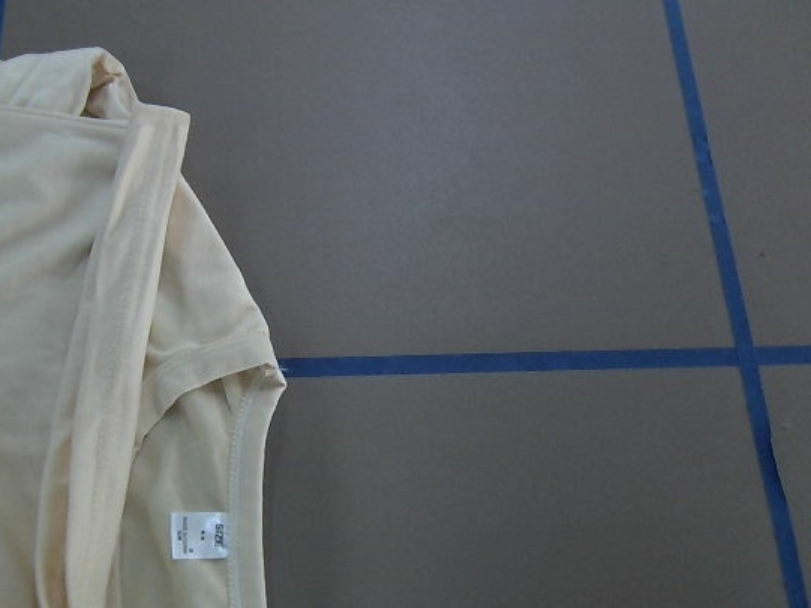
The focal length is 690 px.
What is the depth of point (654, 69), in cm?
40.6
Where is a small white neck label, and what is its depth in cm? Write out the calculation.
Location: (200, 532)
Edges: (171, 536), (227, 536)
Span in pixels = 227 - 171 = 56 px
Physical span: about 2.4 cm
Depth = focal length * physical span / span in pixels = 690 * 2.4 / 56 = 29.6 cm
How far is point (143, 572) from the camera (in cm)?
30.9
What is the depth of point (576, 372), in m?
0.349
